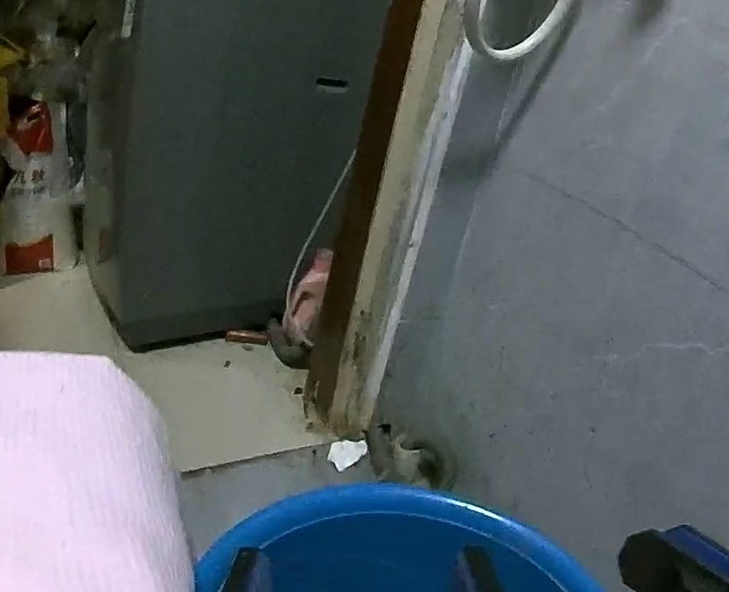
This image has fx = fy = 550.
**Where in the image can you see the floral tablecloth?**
Floral tablecloth not visible.

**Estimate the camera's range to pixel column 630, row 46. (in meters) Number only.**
0.603

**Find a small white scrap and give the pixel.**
column 347, row 454

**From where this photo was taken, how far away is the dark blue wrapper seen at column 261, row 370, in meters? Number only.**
No dark blue wrapper in this image.

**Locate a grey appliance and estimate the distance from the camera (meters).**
column 237, row 143, 1.022 m

